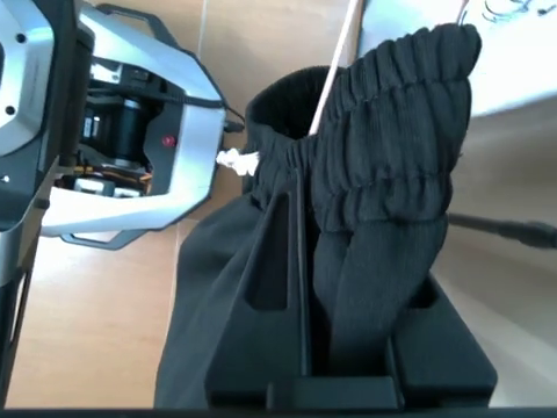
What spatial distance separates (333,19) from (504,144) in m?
0.672

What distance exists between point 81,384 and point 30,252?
1078 millimetres

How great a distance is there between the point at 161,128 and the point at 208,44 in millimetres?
388

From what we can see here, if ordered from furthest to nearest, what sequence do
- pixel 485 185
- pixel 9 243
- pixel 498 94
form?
1. pixel 485 185
2. pixel 498 94
3. pixel 9 243

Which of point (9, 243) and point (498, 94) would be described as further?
point (498, 94)

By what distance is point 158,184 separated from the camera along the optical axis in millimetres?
954

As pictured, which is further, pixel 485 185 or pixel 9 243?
pixel 485 185

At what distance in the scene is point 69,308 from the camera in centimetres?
119.5

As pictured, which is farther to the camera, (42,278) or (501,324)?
(42,278)

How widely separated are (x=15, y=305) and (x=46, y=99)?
0.192 meters

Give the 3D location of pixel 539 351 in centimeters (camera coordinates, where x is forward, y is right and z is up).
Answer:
(71.2, 52.1, -28.4)

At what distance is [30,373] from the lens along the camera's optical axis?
1.198 meters

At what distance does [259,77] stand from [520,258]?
90.0cm

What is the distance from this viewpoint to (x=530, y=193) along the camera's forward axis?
81.8 cm

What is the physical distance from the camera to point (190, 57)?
3.103ft

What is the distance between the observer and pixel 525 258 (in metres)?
0.842

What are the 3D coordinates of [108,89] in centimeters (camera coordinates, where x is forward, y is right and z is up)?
(95.7, -42.5, 29.9)

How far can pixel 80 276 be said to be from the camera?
1.190 meters

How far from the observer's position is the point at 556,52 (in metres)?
0.601

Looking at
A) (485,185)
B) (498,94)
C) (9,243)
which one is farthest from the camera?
(485,185)

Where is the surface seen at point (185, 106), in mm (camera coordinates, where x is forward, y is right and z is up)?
(940, -230, 255)

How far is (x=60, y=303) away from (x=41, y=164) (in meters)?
1.016

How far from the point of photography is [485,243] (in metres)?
1.001
